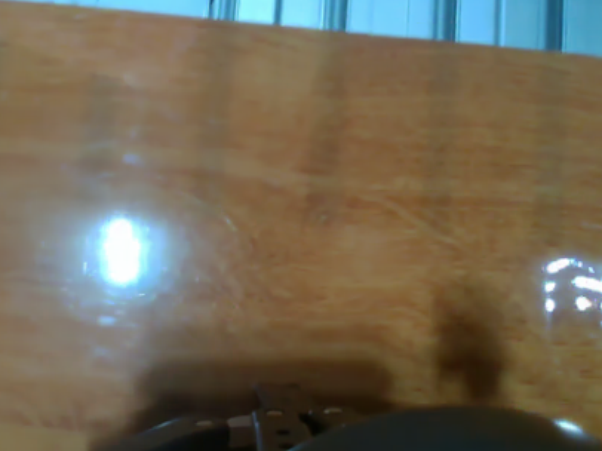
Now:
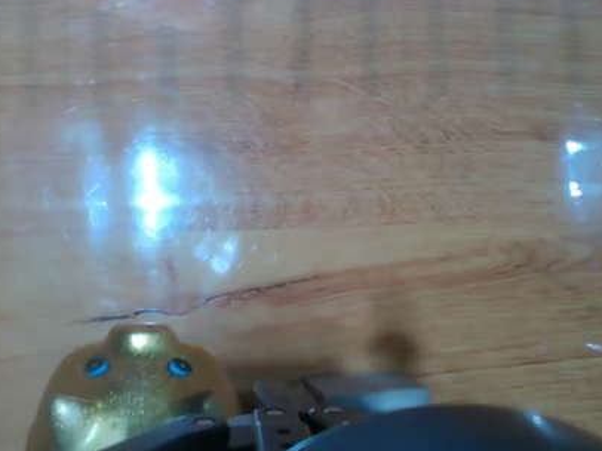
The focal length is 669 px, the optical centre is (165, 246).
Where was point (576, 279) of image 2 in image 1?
out of view
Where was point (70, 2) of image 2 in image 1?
out of view
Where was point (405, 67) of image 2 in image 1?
[495, 191]
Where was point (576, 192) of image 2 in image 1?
out of view
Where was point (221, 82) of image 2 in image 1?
[185, 179]
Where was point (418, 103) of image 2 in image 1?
[513, 253]
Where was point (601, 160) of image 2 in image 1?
out of view
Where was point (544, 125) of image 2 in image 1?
out of view
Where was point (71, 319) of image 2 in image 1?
out of view
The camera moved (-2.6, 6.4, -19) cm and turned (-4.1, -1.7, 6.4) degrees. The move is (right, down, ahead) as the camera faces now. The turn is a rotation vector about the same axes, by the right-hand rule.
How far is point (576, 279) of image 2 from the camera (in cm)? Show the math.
In image 1: out of view, so can't triangulate
Depth by eye ≈ 44.6 cm
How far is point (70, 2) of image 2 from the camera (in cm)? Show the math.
In image 1: out of view, so can't triangulate
Depth by eye ≈ 45.2 cm
